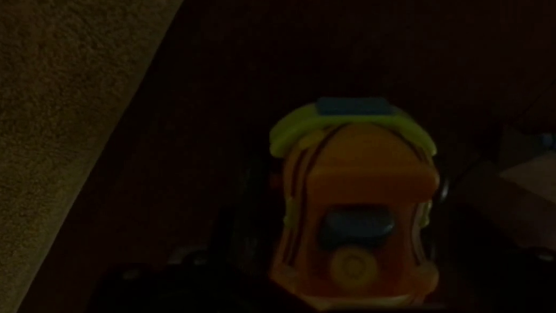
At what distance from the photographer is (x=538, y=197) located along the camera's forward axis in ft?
0.725

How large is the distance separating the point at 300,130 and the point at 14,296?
0.690ft

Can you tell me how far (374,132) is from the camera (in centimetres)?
15.7

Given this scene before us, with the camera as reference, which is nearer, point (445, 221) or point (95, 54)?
point (95, 54)

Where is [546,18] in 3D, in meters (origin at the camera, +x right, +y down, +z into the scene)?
(0.119, -0.061, 0.179)

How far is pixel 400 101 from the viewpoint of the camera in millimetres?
193

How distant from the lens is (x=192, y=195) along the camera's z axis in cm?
21.3

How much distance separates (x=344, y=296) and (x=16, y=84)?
0.557 feet

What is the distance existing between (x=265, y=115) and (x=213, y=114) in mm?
25

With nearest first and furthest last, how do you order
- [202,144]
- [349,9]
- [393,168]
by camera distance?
[393,168] → [349,9] → [202,144]

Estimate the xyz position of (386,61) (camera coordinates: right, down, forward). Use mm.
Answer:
(51, -44, 184)

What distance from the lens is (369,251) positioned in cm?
16.6

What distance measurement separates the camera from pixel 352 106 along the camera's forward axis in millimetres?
166

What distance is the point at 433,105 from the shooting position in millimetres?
195

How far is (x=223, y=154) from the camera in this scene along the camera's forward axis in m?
0.203

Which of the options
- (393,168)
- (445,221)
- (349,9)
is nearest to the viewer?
(393,168)

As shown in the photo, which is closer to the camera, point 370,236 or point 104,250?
point 370,236

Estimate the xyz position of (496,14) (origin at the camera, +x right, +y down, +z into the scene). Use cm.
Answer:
(9.7, -6.3, 17.7)

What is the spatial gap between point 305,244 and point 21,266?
173 mm

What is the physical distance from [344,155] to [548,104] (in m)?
0.119

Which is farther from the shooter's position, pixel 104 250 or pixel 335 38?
pixel 104 250

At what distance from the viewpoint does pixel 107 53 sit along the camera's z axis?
167 mm

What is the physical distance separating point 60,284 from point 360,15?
231mm
